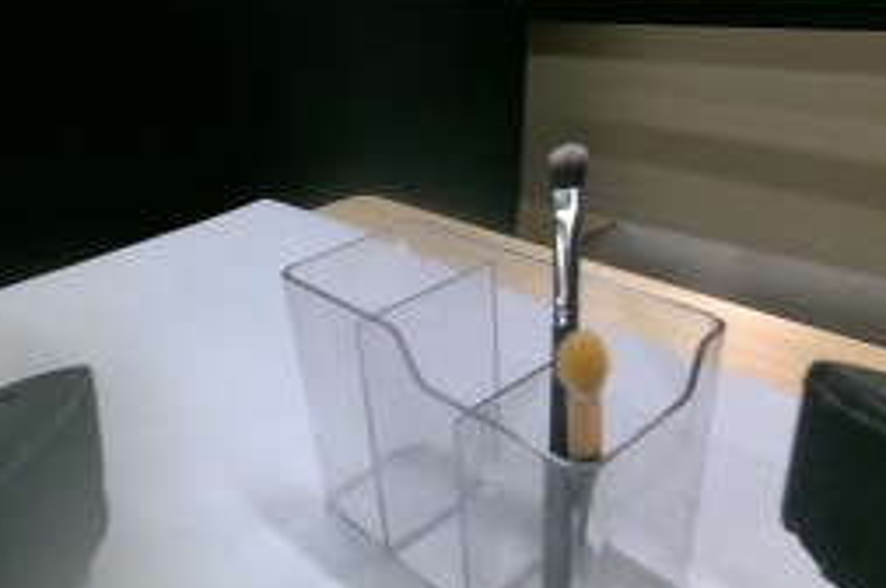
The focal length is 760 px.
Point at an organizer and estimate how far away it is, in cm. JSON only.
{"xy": [544, 537], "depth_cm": 19.3}
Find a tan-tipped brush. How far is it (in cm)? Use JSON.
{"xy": [583, 358], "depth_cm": 13.4}
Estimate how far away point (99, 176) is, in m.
0.995
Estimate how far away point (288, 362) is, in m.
0.402
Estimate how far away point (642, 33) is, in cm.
143.9
